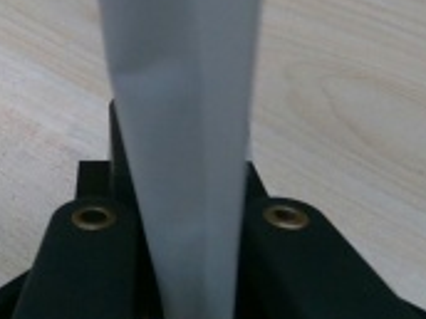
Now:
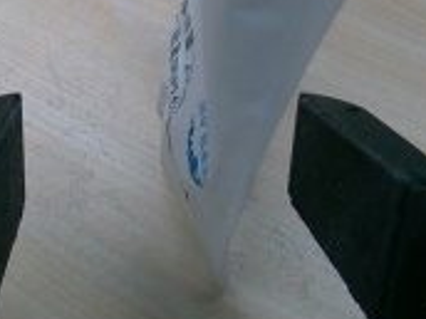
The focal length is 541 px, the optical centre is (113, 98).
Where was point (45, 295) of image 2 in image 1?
out of view
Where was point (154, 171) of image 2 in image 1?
out of view
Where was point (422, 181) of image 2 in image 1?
on the gripper
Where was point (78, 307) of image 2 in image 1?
out of view
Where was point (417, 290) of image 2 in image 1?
on the gripper
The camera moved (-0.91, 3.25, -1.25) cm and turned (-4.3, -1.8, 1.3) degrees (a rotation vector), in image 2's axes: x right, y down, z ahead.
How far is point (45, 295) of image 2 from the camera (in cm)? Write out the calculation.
Same point in image 1: out of view, so can't triangulate
Depth: about 13.1 cm
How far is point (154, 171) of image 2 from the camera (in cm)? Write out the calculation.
Same point in image 1: out of view, so can't triangulate
Depth: about 14.9 cm
